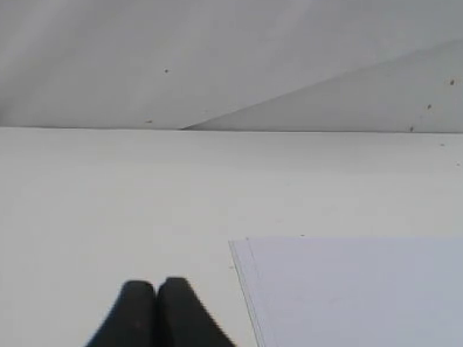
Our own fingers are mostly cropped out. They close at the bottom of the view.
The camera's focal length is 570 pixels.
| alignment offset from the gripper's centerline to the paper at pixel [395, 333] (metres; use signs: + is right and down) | [0.171, 0.166] |
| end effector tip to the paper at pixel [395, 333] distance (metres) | 0.343 |
